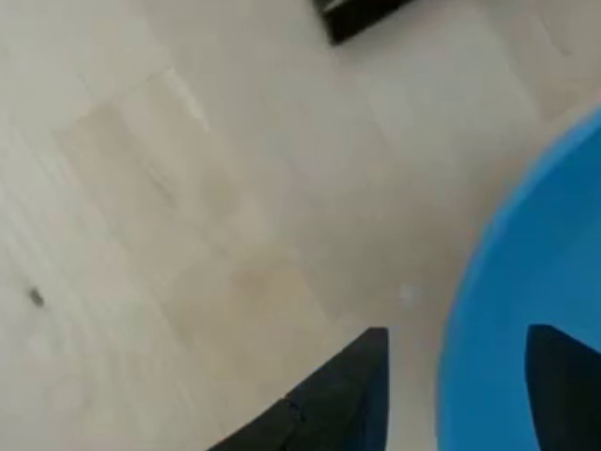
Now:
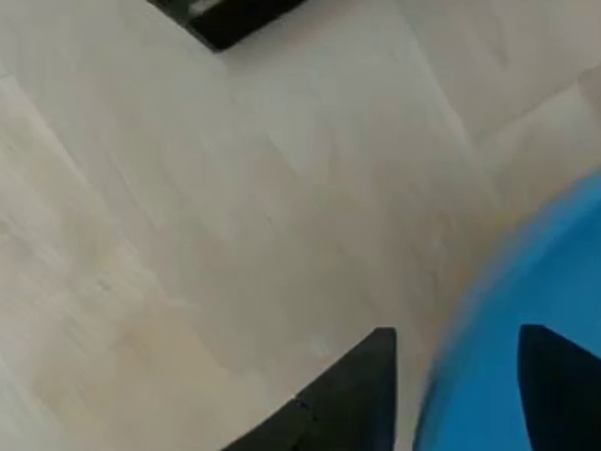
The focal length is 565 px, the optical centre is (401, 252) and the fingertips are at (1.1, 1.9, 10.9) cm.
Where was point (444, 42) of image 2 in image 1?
[518, 37]
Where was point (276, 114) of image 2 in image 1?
[378, 97]
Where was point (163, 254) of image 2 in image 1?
[281, 212]
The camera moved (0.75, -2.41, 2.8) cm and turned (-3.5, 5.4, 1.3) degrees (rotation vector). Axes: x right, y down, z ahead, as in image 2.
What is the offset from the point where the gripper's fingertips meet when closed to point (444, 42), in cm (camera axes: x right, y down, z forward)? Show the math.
In image 1: (518, 37)
Lens distortion: small
Without the rotation = (518, 37) rotated by (3.5, -5.4, -1.3) degrees = (460, -2)
Shift in y = -2 - 42 = -44 px
Pixels from centre = -2 - 252 = -254 px
Depth = (focal length * move down - pixels from centre * move ahead) / shift = (565 * (-2.41) - (-254) * 2.8) / (-44) = (-1361.65 - (-711.2)) / (-44) = -650.45 / (-44) = 14.8 cm
Right of the camera = (x - centre x) * depth / focal length = (444 - 401) * 14.8 / 565 = 1.1 cm
Down from the camera = (y - centre y) * depth / focal length = (42 - 252) * 14.8 / 565 = -5.5 cm
From the fingertips = (right, down, depth) - fingertips = (1.1, -5.5, 14.8) - (1.1, 1.9, 10.9) = (0.0, -7.4, 3.9) cm
Is that point where the fingertips would close? no
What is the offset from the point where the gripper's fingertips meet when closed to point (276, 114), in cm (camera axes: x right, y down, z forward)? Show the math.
In image 1: (378, 97)
Lens distortion: small
Without the rotation = (378, 97) rotated by (3.5, -5.4, -1.3) degrees = (319, 59)
Shift in y = 59 - 114 = -55 px
Pixels from centre = 59 - 252 = -193 px
Depth = (focal length * move down - pixels from centre * move ahead) / shift = (565 * (-2.41) - (-193) * 2.8) / (-55) = (-1361.65 - (-540.4)) / (-55) = -821.25 / (-55) = 14.9 cm
Right of the camera = (x - centre x) * depth / focal length = (276 - 401) * 14.9 / 565 = -3.3 cm
Down from the camera = (y - centre y) * depth / focal length = (114 - 252) * 14.9 / 565 = -3.6 cm
From the fingertips = (right, down, depth) - fingertips = (-3.3, -3.6, 14.9) - (1.1, 1.9, 10.9) = (-4.4, -5.5, 4.0) cm
Is that point where the fingertips would close? no
